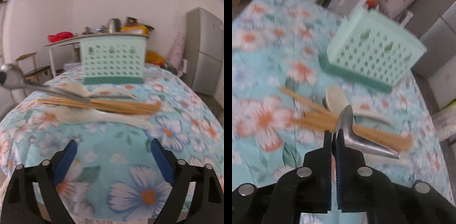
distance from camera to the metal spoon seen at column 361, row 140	115 millimeters.
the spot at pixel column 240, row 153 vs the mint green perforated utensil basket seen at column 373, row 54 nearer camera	The spot at pixel column 240, row 153.
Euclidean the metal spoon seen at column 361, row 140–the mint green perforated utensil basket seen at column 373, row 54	258 millimeters.
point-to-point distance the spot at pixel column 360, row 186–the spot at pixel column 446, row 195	424 millimeters.
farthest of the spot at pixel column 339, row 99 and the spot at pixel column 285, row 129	The spot at pixel column 339, row 99.
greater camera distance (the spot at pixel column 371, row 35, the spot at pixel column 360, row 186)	The spot at pixel column 371, row 35.
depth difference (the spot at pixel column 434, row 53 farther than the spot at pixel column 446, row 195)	1520 millimeters.
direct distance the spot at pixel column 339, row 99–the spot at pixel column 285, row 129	113 millimeters.
